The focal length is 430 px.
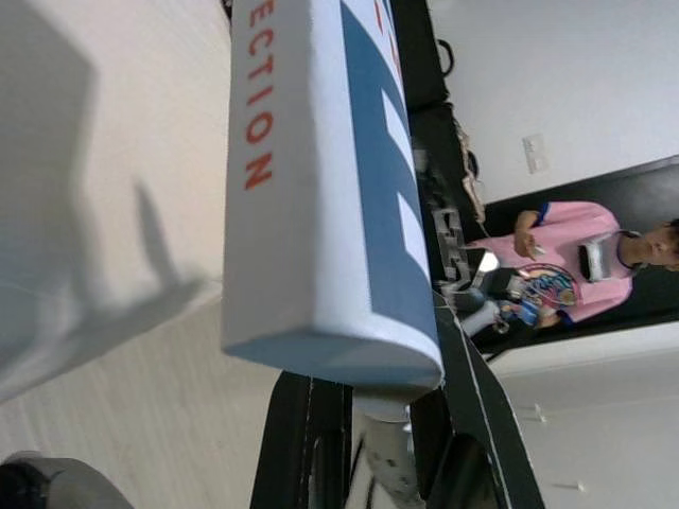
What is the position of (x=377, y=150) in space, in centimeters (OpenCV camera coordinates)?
(0.5, -1.6, 6.4)

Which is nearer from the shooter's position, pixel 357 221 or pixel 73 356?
pixel 357 221

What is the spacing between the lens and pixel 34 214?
7.40 inches

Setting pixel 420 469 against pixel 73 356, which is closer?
pixel 420 469

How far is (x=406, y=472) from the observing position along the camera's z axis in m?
0.274

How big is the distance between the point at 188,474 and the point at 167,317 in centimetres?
86.5

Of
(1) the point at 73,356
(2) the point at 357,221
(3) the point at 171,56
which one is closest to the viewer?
(2) the point at 357,221

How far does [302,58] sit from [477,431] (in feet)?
0.201

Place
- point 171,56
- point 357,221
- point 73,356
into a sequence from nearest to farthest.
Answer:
point 357,221 → point 73,356 → point 171,56

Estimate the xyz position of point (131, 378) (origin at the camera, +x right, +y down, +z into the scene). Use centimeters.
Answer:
(-44.5, 25.5, 90.5)

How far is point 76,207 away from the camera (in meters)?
0.215

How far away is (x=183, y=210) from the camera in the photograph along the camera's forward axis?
32.5cm

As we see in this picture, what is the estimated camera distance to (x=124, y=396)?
2.875 feet

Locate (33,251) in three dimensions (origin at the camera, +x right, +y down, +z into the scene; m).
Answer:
(-0.131, -0.002, 0.182)

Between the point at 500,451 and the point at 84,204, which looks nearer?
the point at 500,451

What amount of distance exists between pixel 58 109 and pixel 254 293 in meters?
0.229

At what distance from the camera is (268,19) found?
6.9 cm

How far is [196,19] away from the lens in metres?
0.488

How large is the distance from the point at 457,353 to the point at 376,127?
1.61 inches

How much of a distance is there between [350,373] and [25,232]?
0.591 ft

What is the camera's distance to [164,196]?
303 mm

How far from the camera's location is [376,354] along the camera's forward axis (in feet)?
0.190

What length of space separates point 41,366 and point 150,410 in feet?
2.790
